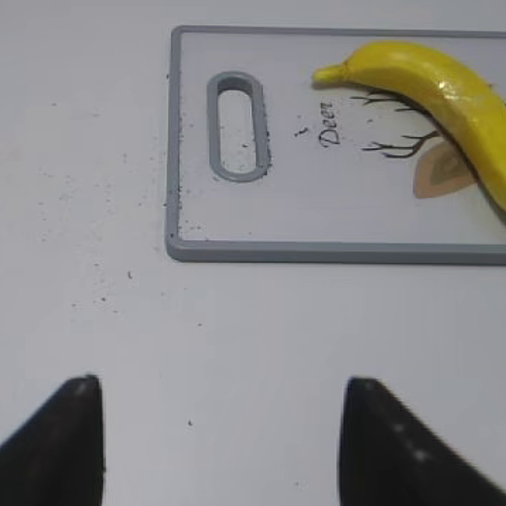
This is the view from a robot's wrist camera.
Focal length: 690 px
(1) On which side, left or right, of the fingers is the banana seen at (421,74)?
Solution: Right
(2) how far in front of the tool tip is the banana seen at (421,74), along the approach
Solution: 0.384 meters
